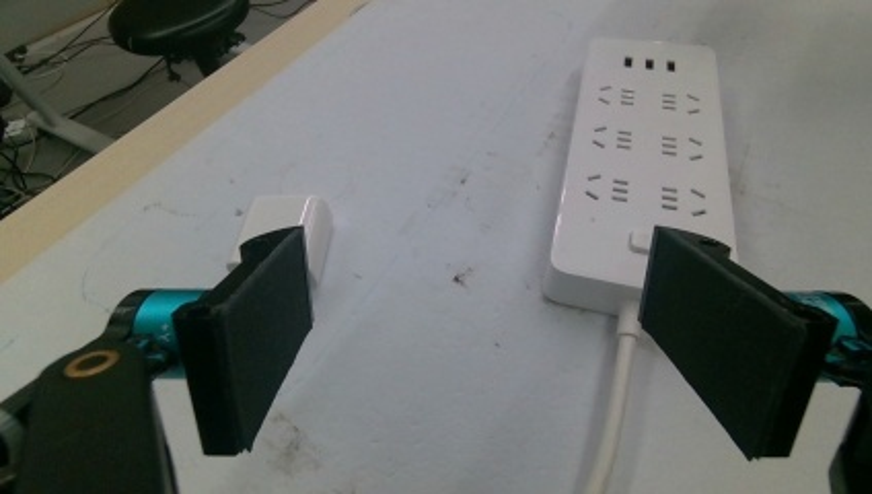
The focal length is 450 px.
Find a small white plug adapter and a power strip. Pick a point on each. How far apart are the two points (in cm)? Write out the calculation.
Small white plug adapter: at (276, 210), depth ≈ 26.0 cm
Power strip: at (646, 180), depth ≈ 24.5 cm
Gap across the image ≈ 21.0 cm
Depth gap = 26.0 − 24.5 = 1.5 cm
Total distance = √(gap across the image² + depth gap²) = √(21.0² + 1.5²) = 21.1 cm
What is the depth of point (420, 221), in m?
0.278
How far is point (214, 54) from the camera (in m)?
1.099
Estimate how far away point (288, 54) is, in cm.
41.8
